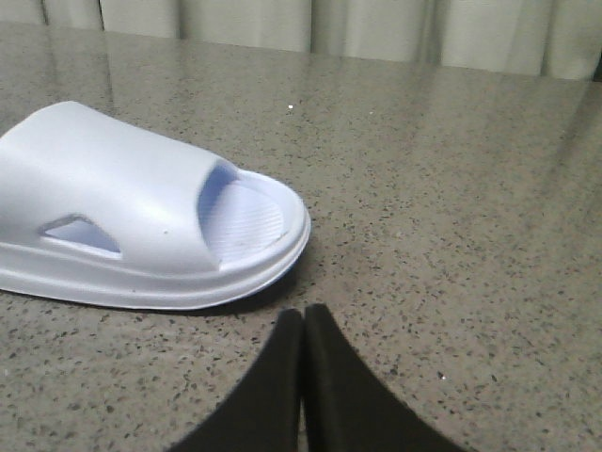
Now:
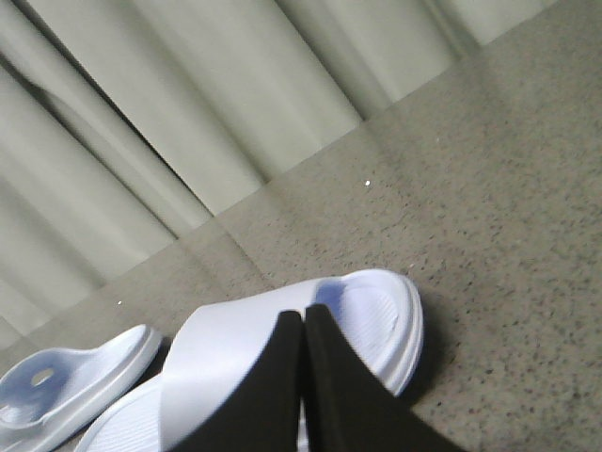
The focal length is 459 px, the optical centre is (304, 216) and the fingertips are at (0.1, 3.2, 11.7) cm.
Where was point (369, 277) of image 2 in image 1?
[269, 186]
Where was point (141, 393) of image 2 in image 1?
out of view
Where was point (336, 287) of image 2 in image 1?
[227, 175]
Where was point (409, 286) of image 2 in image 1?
[307, 217]
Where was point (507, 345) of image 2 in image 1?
[355, 305]
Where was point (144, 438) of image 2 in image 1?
out of view
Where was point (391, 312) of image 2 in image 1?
[276, 225]
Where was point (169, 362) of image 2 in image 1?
[15, 133]
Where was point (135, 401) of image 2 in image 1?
out of view
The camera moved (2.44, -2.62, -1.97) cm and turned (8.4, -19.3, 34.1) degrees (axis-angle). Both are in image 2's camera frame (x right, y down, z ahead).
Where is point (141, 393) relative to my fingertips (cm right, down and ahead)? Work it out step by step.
In image 1: out of view, so can't triangulate
Depth: about 29.6 cm
Right of the camera: about -10.4 cm
Down from the camera: about 11.3 cm
Offset = (right, down, depth) - fingertips = (-10.4, 11.3, 29.6) - (0.1, 3.2, 11.7) = (-10.5, 8.1, 17.9) cm
Is that point where the fingertips would close? no
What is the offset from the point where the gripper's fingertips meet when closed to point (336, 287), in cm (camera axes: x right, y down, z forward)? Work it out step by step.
In image 1: (227, 175)
Lens distortion: small
Without the rotation = (227, 175) rotated by (-8.4, 19.3, -34.1) degrees = (384, 244)
Parallax in x = 384 - 336 = 48 px
Pixels from centre = 384 - 304 = 80 px
Depth = (focal length * move right - pixels from centre * move ahead) / parallax = (459 * 2.44 - 80 * (-1.97)) / 48 = (1119.96 - (-157.6)) / 48 = 1277.56 / 48 = 26.6 cm
Right of the camera = (x - centre x) * depth / focal length = (336 - 304) * 26.6 / 459 = 1.9 cm
Down from the camera = (y - centre y) * depth / focal length = (287 - 216) * 26.6 / 459 = 4.1 cm
Offset = (right, down, depth) - fingertips = (1.9, 4.1, 26.6) - (0.1, 3.2, 11.7) = (1.8, 0.9, 14.9) cm
Is that point where the fingertips would close? no
